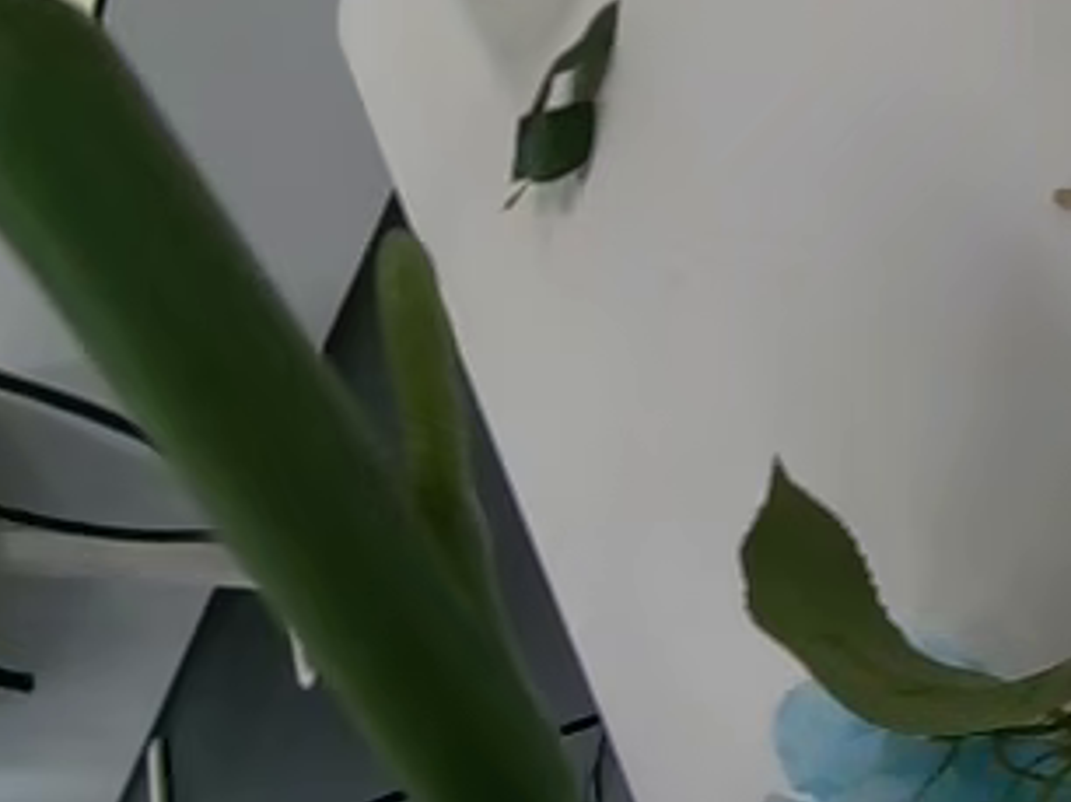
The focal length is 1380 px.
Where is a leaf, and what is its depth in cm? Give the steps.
Location: (806, 583)
Endpoints: (744, 545), (1036, 724)
Apparent span = √((1036 − 744)² + (724 − 545)²) = 342 px
True span ≈ 8.4 cm
Depth = focal length × true span / apparent span = 1380 × 8.4 / 342 = 33.9 cm
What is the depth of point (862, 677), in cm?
33.7
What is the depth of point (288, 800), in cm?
298.7
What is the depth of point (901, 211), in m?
0.489
